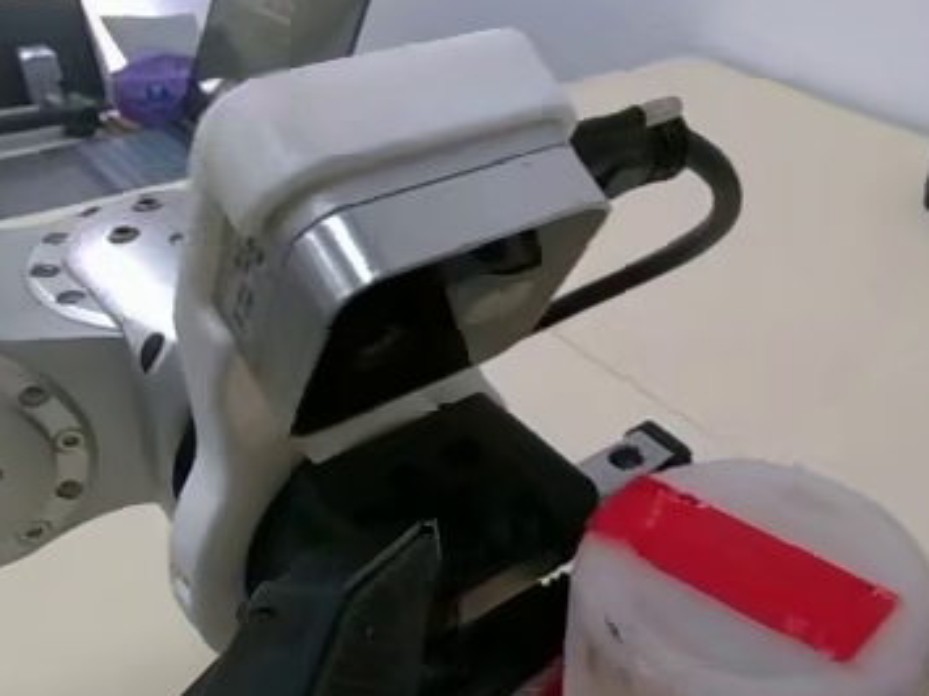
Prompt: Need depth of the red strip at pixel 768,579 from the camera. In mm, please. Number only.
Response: 102

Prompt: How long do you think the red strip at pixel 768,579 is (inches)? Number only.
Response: 1.2

